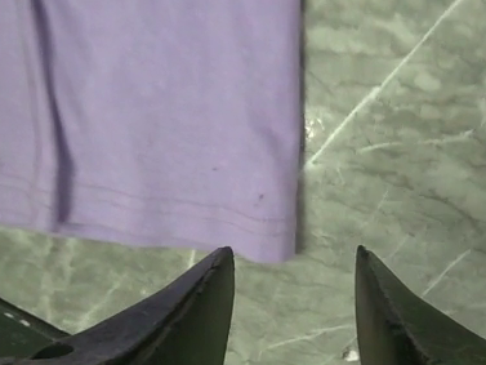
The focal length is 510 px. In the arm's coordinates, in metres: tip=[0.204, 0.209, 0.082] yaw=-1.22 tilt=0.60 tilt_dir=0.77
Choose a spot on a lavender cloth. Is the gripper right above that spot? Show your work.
Lavender cloth: pixel (96, 45)
Spot straight below the gripper: (348, 184)
Offset right in the image ≈ -0.117 m
Offset up in the image ≈ 0.058 m
Image right, in the arm's axes = (cos(yaw), sin(yaw)) = (cos(-1.22), sin(-1.22)) = (0.344, -0.939)
Image up, in the arm's axes = (-sin(yaw), cos(yaw)) = (0.939, 0.344)
Move = offset right × image right + offset up × image up = -0.117 × (0.344, -0.939) + 0.058 × (0.939, 0.344) = (0.014, 0.130) m
New position = tip + move = (0.204, 0.209) + (0.014, 0.130) = (0.218, 0.339) m
Length of the move = √(0.014² + 0.130²) = 0.131 m
Lined up (within 0.02 m)? 0.131 ≥ 0.02, so no
